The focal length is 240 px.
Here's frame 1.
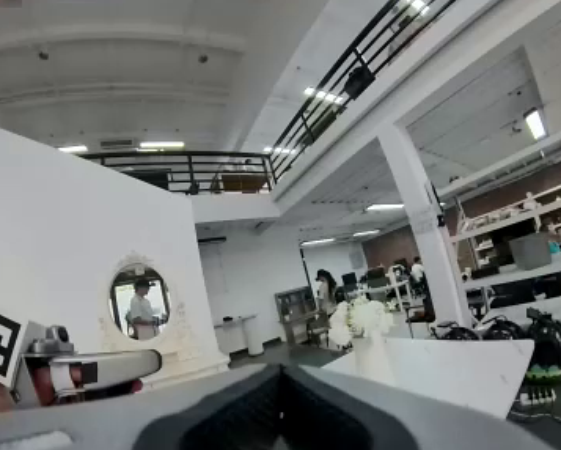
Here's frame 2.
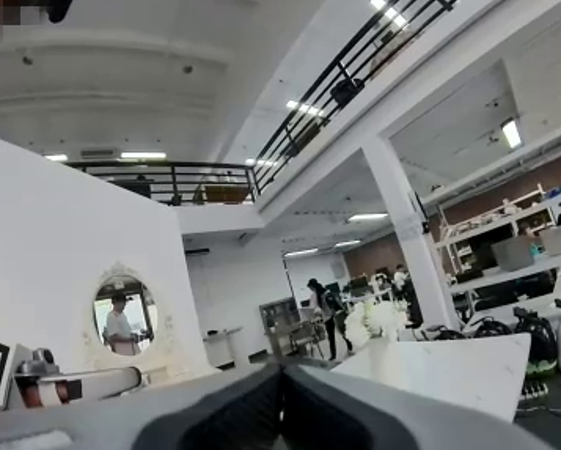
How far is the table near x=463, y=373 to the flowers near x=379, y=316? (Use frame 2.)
Straight-line distance, the table near x=463, y=373 to the flowers near x=379, y=316: 1.4 feet.
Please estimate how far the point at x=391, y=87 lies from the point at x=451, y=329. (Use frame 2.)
The distance of the point at x=391, y=87 from the point at x=451, y=329 is about 7.4 feet.
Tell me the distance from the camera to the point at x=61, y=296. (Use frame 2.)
The camera sees the point at x=61, y=296 at a depth of 4.0 feet.
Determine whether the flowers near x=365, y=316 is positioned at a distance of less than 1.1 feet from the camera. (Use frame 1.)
No
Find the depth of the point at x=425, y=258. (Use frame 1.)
By my estimate, the point at x=425, y=258 is 6.4 feet from the camera.
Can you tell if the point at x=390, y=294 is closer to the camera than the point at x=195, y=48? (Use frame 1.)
No
